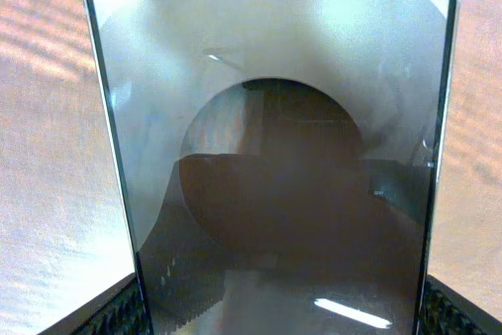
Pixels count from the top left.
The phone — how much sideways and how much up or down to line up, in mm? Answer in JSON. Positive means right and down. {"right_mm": -2, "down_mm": -56}
